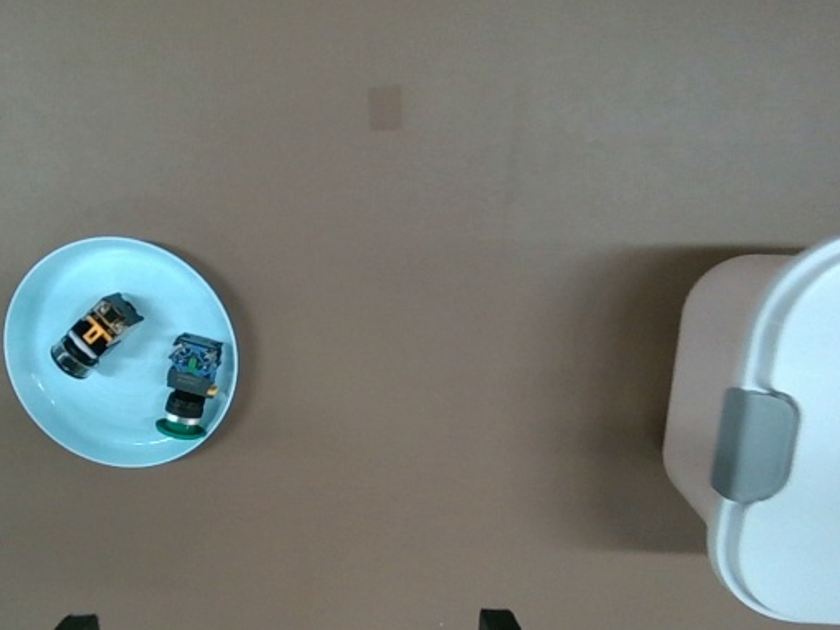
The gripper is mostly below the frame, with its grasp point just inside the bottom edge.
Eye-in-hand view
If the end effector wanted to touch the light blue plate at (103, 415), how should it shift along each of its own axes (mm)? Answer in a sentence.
My fingers reach the light blue plate at (103, 415) once I move 181 millimeters left, 3 millimeters up and 365 millimeters forward.
